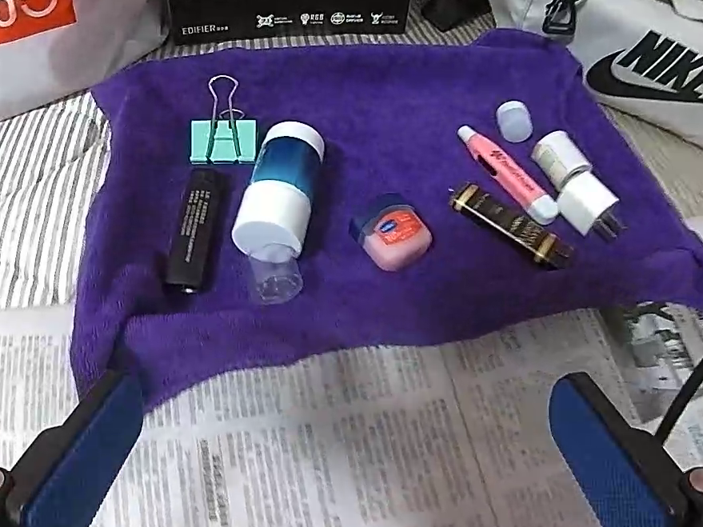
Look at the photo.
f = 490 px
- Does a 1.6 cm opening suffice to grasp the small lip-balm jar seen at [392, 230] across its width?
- no
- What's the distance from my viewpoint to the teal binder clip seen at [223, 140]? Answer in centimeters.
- 29.5 cm
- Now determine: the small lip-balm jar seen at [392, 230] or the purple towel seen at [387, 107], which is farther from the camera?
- the purple towel
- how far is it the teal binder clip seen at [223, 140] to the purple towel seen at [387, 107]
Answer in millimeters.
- 121 mm
